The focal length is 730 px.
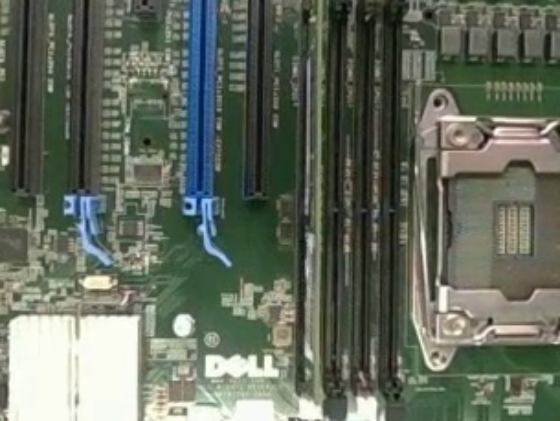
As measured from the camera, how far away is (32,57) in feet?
0.834

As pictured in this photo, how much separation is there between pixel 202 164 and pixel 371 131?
6.4cm

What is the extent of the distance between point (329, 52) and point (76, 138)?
9.7cm

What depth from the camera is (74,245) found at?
10.45 inches

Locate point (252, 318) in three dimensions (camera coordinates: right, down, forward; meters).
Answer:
(-0.010, 0.040, 0.270)

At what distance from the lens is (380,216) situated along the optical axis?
269 mm

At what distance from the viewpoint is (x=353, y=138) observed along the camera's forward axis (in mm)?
268

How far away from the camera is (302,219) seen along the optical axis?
26.9 cm

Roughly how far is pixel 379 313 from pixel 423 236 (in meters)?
0.033

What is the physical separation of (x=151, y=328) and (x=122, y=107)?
81mm

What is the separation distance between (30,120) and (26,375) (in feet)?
0.294

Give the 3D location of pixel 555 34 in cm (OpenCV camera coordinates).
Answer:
(10.4, -6.7, 26.7)

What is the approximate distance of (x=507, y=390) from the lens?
275 millimetres

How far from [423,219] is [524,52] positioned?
7.4 centimetres

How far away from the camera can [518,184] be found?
0.885ft

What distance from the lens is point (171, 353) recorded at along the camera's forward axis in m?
0.268

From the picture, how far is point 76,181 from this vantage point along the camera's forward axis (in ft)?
0.844

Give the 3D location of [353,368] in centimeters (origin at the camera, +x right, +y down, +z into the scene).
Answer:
(2.7, 5.8, 26.8)
